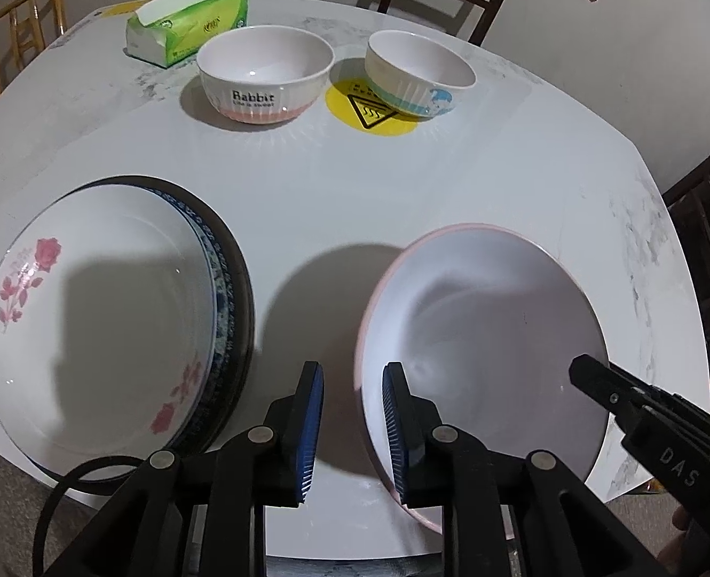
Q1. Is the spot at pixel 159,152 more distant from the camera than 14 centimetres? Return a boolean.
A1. true

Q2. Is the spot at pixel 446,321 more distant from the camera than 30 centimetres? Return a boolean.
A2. false

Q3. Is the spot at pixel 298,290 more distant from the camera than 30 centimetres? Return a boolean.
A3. false

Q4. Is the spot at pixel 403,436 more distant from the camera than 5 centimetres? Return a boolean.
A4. true

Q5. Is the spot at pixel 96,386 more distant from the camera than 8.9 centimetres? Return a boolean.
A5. true

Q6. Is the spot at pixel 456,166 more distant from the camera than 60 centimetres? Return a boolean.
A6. false

